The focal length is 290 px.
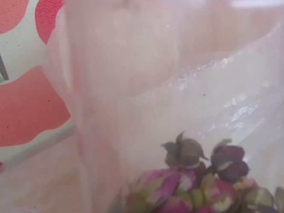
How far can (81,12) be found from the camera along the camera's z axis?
0.058m

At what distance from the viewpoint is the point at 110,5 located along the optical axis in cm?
5.5

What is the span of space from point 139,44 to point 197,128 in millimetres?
18

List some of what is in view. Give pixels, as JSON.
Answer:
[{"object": "clear plastic jar", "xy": [206, 85]}]

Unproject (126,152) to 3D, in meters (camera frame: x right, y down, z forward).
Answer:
(-0.002, 0.008, 0.057)

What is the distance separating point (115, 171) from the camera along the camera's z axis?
0.189 feet

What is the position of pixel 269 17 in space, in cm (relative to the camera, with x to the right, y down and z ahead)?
(2.4, -1.6, 5.0)

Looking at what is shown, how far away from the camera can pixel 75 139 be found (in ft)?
1.917

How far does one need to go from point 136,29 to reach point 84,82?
15 mm

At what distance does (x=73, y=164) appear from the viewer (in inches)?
21.30

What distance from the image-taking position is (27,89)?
1.851 ft

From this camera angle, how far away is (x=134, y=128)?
0.056m

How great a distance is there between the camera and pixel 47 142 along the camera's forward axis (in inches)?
24.88

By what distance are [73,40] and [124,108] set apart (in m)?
0.017
